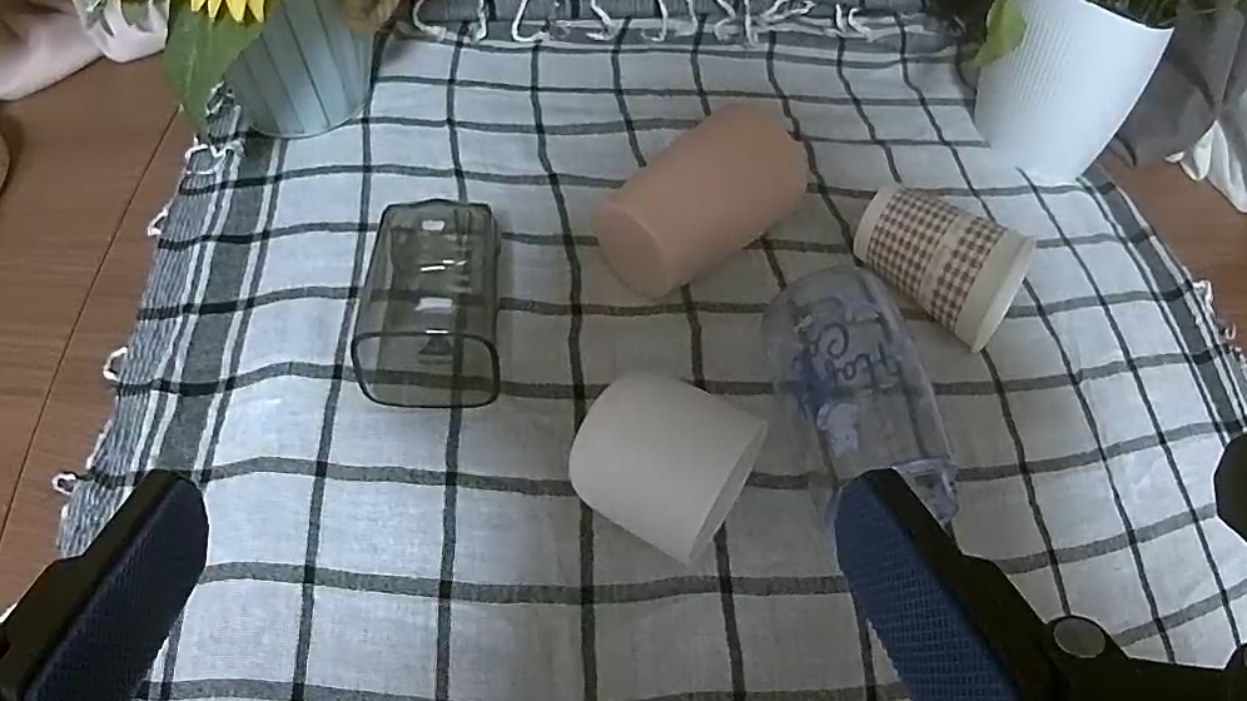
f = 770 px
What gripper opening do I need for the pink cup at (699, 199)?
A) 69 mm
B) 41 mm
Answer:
A)
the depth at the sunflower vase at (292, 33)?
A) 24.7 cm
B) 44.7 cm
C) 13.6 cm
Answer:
B)
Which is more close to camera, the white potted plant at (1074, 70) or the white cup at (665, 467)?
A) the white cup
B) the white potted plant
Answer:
A)
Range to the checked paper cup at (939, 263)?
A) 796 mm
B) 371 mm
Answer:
B)
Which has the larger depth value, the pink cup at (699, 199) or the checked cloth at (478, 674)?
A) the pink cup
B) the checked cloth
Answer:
A)
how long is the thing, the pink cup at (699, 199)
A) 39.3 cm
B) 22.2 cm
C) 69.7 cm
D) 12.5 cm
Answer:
D)
